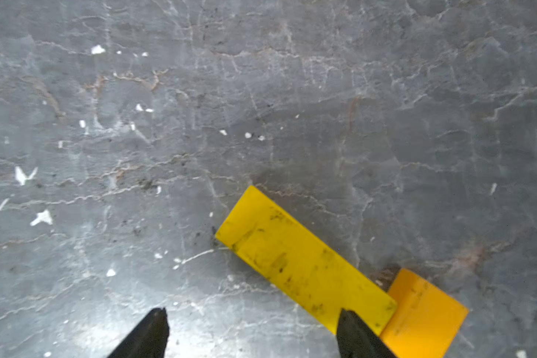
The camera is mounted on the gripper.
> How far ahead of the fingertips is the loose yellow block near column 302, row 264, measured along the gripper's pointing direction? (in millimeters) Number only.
29
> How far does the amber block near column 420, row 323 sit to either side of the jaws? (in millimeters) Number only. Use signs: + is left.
-79
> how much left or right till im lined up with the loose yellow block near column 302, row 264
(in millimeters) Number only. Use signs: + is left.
-22
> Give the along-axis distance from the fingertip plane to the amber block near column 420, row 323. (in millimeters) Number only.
16
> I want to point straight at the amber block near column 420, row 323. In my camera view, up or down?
down
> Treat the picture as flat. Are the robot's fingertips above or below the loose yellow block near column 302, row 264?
below
